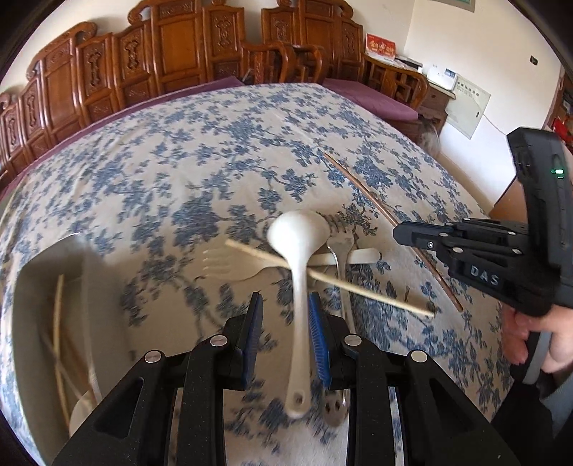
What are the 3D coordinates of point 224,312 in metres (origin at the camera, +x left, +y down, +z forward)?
(0.046, 0.051, 0.154)

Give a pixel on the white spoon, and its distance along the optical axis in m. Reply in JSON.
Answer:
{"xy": [298, 251], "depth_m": 0.167}

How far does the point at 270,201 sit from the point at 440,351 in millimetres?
221

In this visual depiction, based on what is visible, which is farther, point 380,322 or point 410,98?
point 410,98

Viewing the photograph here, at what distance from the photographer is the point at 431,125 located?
1.189 meters

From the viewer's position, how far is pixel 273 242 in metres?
0.179

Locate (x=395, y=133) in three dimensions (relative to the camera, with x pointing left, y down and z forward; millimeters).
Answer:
(-228, -230, 378)

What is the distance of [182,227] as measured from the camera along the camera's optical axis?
0.195 m

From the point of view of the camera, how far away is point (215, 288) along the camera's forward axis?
0.540ft

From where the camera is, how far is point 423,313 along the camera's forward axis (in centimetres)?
16.2

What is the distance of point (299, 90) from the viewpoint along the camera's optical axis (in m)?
0.480

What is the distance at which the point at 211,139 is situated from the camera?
0.963ft

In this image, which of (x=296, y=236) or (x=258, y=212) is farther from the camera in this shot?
(x=258, y=212)

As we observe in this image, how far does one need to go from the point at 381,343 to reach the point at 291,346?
7.1cm

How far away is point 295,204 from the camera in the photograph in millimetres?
224

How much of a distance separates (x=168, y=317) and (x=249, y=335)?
3.93 inches

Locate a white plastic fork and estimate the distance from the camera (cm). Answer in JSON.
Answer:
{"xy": [229, 264], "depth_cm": 17.8}

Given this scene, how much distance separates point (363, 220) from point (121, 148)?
40.4 cm

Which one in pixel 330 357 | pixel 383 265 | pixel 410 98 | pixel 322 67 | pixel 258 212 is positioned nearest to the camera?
pixel 330 357
